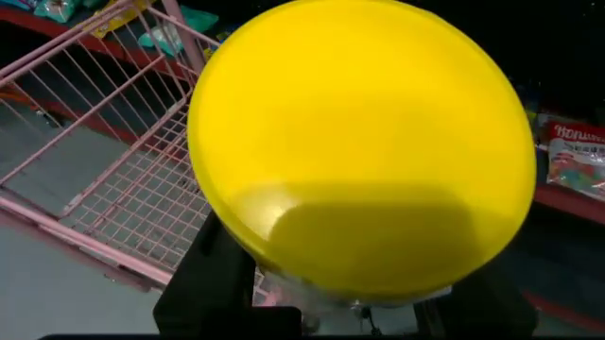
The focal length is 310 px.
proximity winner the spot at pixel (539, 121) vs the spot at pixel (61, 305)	the spot at pixel (539, 121)
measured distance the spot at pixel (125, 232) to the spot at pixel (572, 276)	1.406 metres
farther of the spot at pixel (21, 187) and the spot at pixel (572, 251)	the spot at pixel (21, 187)
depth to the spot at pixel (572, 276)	0.921 metres
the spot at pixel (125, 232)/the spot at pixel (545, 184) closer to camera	the spot at pixel (545, 184)
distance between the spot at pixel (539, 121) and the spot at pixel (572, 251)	0.520 metres
